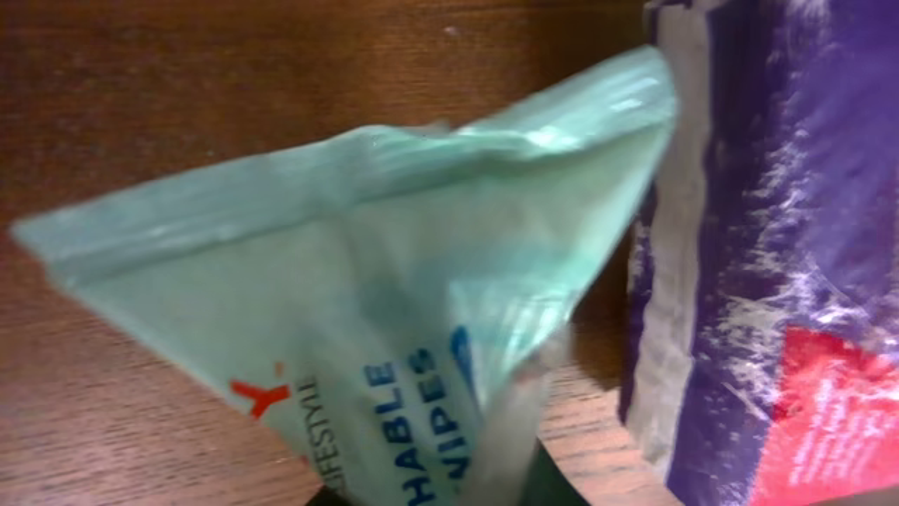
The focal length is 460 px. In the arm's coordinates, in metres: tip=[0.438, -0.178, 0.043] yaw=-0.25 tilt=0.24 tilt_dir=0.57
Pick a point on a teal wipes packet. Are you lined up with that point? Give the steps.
Teal wipes packet: at (354, 271)
Where the gripper would land: (423, 318)
Error right in the picture ≈ -0.020 m
Error up in the picture ≈ 0.018 m
Picture right, in the arm's axes = (cos(yaw), sin(yaw)) = (cos(-0.25), sin(-0.25)) = (0.969, -0.247)
Picture up, in the arm's axes = (-sin(yaw), cos(yaw)) = (0.247, 0.969)
Move = error right × picture right + error up × picture up = -0.020 × (0.969, -0.247) + 0.018 × (0.247, 0.969) = (-0.015, 0.022) m
Goal = tip + move = (0.438, -0.178) + (-0.015, 0.022) = (0.423, -0.156) m
Distance to move = √((-0.015)² + 0.022²) = 0.027 m
Lined up (within 0.02 m)? 0.027 ≥ 0.02, so no
